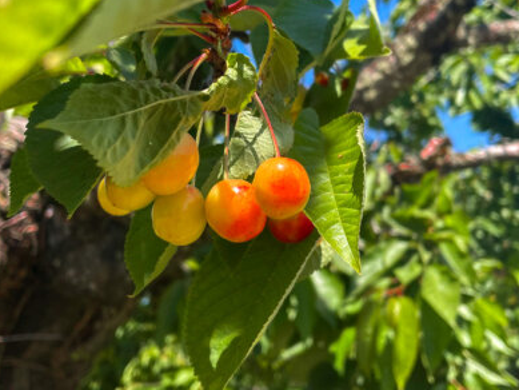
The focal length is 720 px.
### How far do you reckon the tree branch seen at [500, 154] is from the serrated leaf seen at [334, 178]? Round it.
About 124 cm.

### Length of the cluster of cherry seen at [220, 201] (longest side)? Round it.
Best guess, 7 cm.

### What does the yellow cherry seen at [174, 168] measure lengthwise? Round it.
About 2 cm.

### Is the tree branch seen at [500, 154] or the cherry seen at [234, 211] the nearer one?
The closer one is the cherry.

